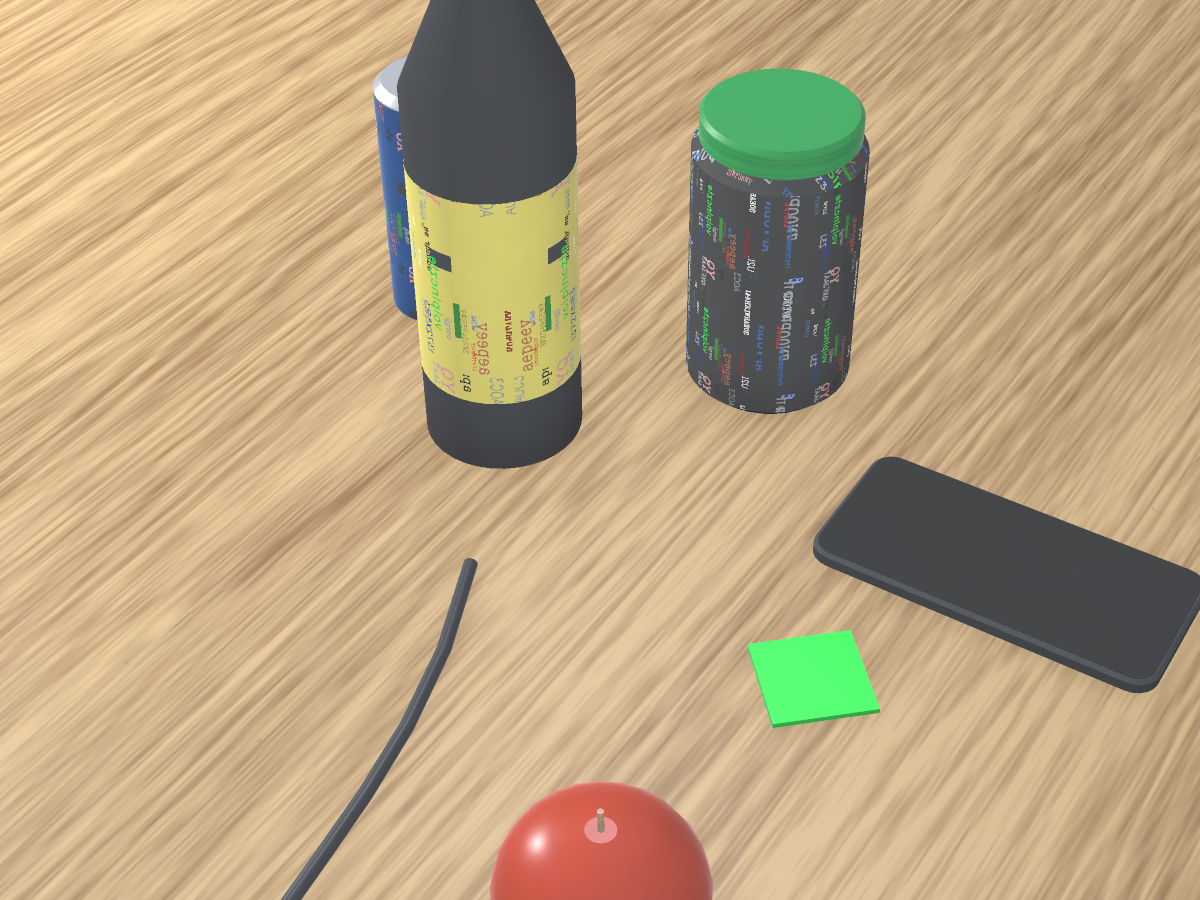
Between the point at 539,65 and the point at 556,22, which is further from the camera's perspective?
the point at 556,22

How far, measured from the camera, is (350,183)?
110.3 cm

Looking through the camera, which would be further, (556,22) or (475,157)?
(556,22)

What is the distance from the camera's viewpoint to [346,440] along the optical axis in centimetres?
93.6

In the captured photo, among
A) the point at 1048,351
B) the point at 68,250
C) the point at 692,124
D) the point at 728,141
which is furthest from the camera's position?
the point at 692,124

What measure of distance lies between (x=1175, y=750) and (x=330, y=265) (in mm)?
508

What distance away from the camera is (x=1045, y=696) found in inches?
31.85

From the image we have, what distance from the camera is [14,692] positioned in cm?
81.6

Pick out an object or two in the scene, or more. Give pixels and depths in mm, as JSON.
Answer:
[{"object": "tile", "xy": [812, 679], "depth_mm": 814}]

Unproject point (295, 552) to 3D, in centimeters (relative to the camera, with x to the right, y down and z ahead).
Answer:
(-13.8, 4.6, 87.8)

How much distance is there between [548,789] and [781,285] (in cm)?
26.1

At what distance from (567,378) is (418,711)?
18.6cm

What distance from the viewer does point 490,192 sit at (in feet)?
2.678

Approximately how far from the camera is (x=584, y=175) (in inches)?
43.59

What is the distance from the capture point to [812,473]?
91.5cm

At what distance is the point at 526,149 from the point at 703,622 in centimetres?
21.7

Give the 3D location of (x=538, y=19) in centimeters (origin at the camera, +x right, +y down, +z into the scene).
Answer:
(-2.5, -17.8, 80.0)

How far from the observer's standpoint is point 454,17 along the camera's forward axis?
785 millimetres
